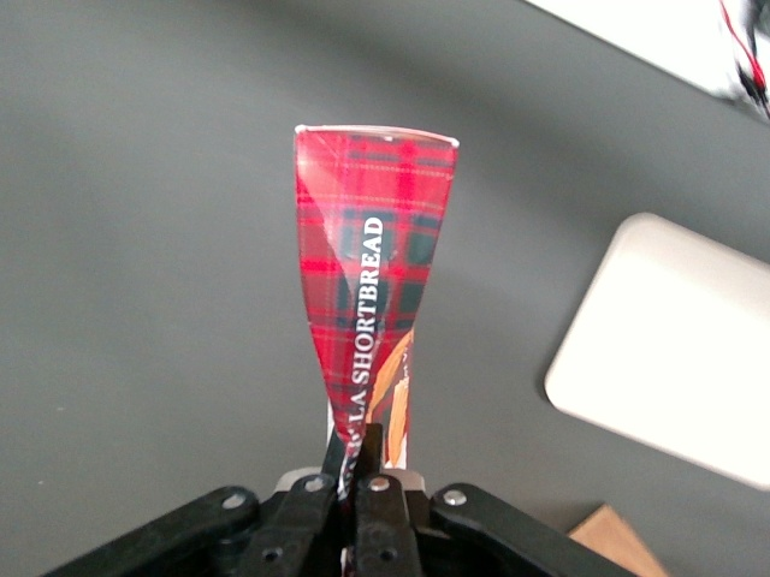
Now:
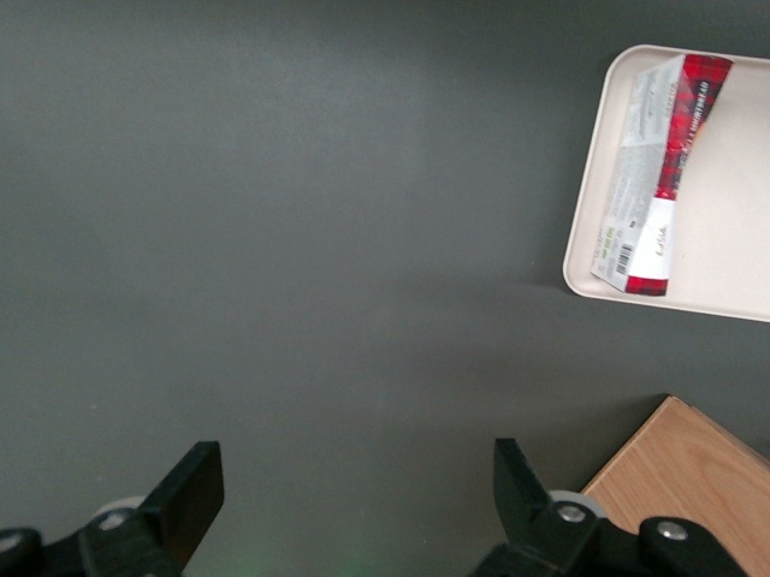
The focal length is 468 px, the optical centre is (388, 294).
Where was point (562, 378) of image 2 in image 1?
[521, 472]
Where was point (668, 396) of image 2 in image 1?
[604, 503]
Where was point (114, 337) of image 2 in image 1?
[107, 346]
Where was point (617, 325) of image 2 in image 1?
[578, 436]
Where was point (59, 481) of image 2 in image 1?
out of view
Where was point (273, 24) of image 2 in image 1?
[352, 108]
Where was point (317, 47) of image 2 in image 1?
hidden
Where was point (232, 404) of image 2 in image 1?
[210, 436]
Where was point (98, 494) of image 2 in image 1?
[34, 499]
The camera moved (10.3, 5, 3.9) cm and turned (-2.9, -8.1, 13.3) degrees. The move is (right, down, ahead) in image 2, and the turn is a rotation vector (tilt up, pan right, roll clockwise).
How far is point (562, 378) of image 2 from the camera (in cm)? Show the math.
Match in image 1: (521, 472)
Lens distortion: small
Without the rotation = (521, 472) rotated by (2.9, 8.1, -13.3) degrees = (630, 411)
Shift in x = 630 - 562 = 68 px
Pixels from centre = 630 - 388 = 242 px
Depth = (focal length * move right - pixels from centre * move ahead) / shift = (468 * 10.3 - 242 * 3.9) / 68 = (4820.4 - 943.8) / 68 = 3876.6 / 68 = 57.0 cm
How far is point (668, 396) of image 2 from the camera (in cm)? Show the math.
Match in image 1: (604, 503)
Lens distortion: small
Without the rotation = (604, 503) rotated by (2.9, 8.1, -13.3) degrees = (729, 426)
Shift in x = 729 - 668 = 61 px
Pixels from centre = 729 - 388 = 341 px
Depth = (focal length * move right - pixels from centre * move ahead) / shift = (468 * 10.3 - 341 * 3.9) / 61 = (4820.4 - 1329.9) / 61 = 3490.5 / 61 = 57.2 cm
